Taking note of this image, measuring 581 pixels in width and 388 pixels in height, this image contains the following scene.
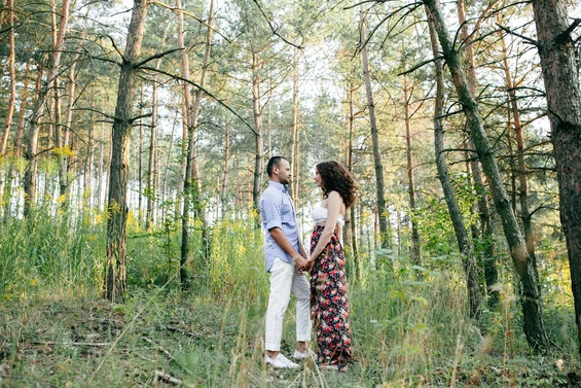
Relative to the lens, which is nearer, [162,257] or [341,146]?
[162,257]

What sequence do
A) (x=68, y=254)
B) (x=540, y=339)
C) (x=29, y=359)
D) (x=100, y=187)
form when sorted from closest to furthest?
(x=29, y=359), (x=540, y=339), (x=68, y=254), (x=100, y=187)

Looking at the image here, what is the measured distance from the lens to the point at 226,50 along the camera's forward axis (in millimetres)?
13388

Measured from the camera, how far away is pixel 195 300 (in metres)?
6.14

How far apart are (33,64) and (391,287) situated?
57.7 ft

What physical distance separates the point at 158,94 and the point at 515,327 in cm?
2163

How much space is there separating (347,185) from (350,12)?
11.7 metres

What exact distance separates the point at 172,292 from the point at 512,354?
437 centimetres

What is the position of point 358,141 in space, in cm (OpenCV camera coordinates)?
(363, -280, 2325)

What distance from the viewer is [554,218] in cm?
2610

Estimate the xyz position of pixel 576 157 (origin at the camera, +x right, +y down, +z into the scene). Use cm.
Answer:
(235, -30, 361)

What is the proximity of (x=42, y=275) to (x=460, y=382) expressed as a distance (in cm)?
534

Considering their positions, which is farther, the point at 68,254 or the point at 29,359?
the point at 68,254

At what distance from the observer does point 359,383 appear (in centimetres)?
321

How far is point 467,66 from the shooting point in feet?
33.0

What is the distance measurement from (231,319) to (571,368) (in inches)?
143

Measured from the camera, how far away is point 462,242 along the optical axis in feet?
20.5

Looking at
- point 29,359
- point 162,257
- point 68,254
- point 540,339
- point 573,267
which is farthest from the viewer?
point 162,257

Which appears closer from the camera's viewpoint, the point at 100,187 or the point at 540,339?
the point at 540,339

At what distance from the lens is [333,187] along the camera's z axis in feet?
14.6

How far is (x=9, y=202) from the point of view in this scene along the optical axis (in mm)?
6195

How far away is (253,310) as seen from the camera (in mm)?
5921

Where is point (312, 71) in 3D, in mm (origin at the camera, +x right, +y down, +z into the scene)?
(951, -5396, 19175)
